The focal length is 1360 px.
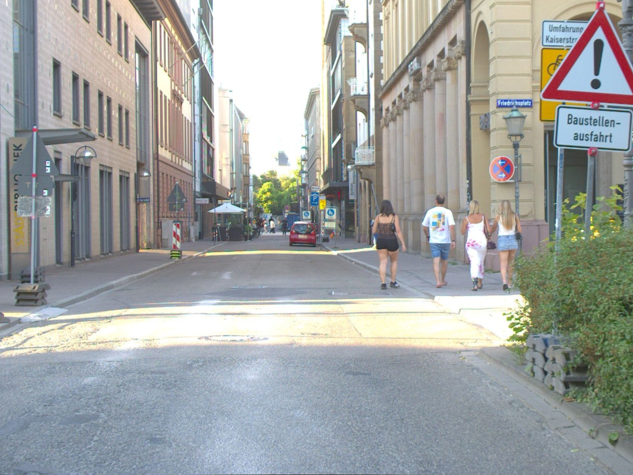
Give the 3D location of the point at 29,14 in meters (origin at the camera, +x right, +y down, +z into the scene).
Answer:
(-7.41, -5.71, 34.86)

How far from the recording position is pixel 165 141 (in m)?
69.0

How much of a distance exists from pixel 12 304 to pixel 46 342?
250 inches

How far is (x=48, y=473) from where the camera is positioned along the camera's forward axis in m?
7.96

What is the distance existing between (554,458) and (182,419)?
9.33 feet

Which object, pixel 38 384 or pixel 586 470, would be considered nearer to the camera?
pixel 586 470

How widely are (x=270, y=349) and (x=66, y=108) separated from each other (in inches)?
997

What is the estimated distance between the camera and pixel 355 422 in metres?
9.76

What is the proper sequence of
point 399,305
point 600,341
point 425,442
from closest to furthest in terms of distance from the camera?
point 425,442, point 600,341, point 399,305

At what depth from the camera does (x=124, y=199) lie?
171ft

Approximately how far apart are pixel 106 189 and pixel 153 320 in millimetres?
28741

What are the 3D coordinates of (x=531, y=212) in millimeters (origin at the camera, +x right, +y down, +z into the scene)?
(4932, -569, 31234)

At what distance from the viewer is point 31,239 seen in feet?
104

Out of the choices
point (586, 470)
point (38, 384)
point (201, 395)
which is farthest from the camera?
point (38, 384)

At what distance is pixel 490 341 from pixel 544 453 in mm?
7193

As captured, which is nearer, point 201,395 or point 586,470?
point 586,470

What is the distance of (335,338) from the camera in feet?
51.4

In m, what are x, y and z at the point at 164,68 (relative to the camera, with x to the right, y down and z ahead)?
(-7.76, -8.59, 69.21)

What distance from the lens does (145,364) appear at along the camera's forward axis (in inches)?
528

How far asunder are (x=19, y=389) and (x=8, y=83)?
20.4 meters

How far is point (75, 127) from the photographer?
40310 mm

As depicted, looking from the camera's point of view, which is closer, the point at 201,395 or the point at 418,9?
the point at 201,395

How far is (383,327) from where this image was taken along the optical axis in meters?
17.2
